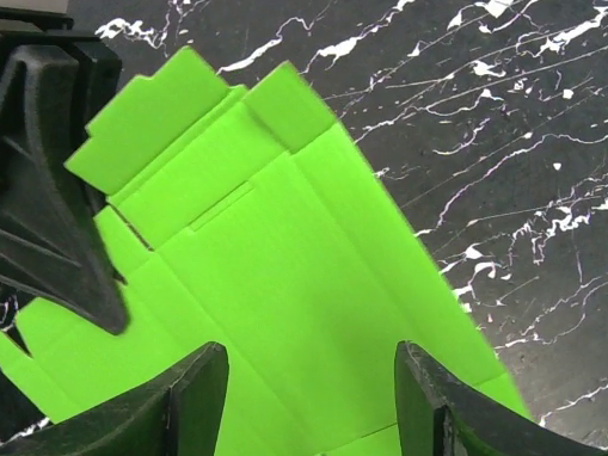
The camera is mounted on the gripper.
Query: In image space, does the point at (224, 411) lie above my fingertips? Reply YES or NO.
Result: NO
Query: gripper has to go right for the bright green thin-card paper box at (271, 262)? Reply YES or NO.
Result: NO
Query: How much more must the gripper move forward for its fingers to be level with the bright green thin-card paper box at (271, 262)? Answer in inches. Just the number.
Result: 2.6
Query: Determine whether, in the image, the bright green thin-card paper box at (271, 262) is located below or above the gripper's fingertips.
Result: above
